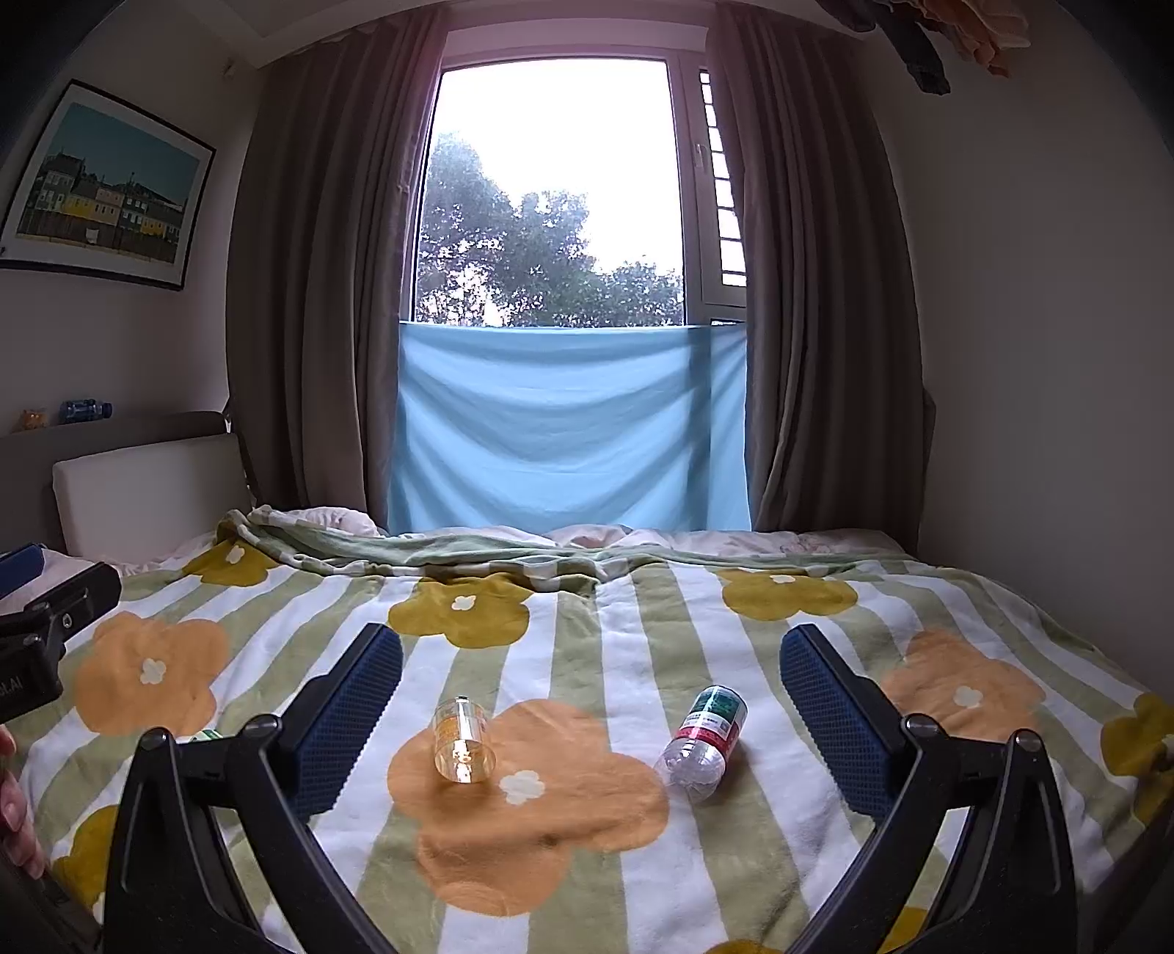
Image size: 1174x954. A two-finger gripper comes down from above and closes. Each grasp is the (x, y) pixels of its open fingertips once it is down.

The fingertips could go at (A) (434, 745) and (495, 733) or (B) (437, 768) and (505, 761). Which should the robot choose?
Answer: A

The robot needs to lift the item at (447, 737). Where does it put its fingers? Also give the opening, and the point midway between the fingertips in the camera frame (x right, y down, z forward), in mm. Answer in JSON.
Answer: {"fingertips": [[433, 743], [497, 735]], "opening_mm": 71, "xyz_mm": [-132, 257, 428]}

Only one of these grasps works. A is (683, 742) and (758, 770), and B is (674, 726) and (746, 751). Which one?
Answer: B

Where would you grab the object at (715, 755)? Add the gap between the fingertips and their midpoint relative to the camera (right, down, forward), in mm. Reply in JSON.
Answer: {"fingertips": [[673, 732], [743, 751]], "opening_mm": 78, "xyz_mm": [123, 244, 402]}

